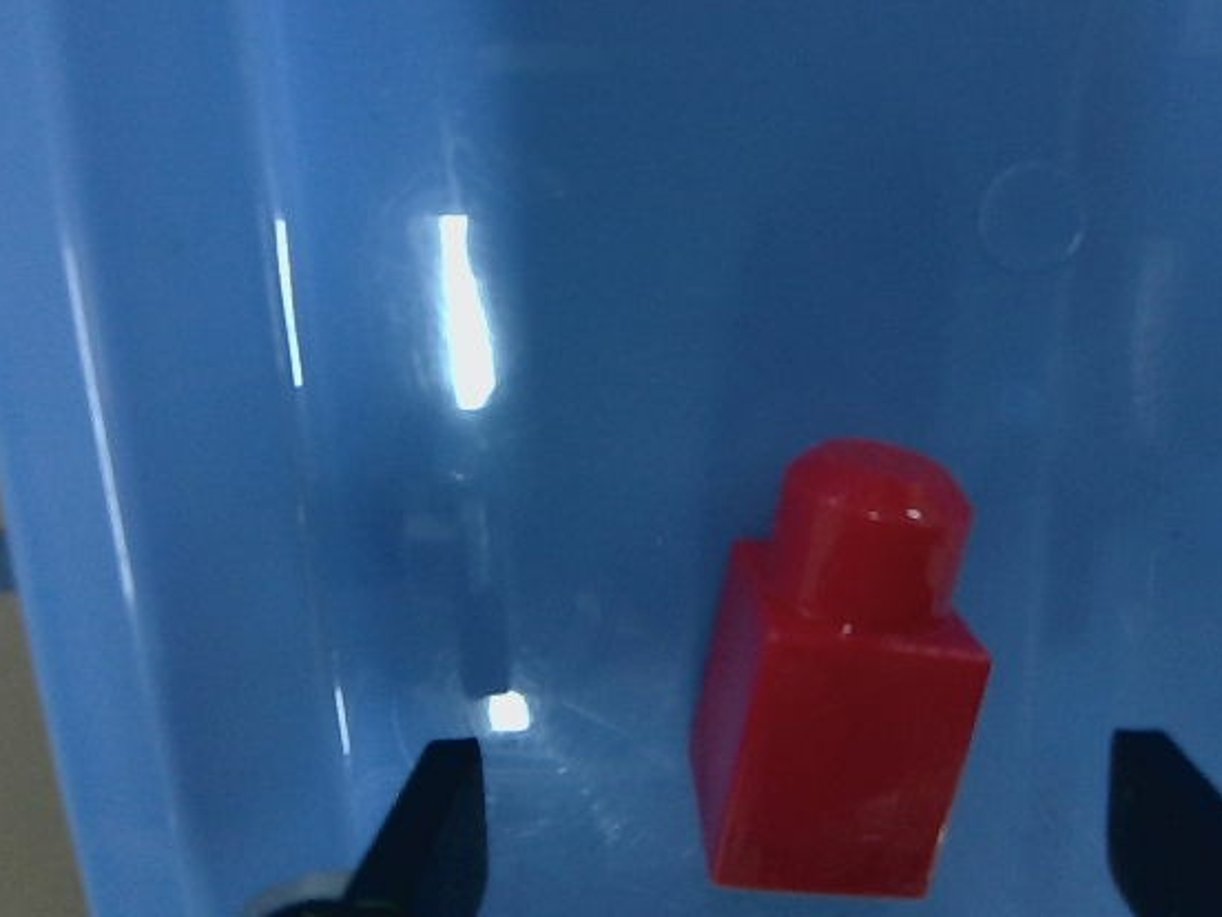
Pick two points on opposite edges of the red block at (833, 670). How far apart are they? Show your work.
Physical size ≈ 4.0 cm
Edge pixels: (711, 646), (980, 700)
Size in pixels = √((980 - 711)² + (700 - 646)²) = 274 px
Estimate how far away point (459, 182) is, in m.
0.137
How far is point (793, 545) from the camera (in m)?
0.140
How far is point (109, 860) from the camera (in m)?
0.127
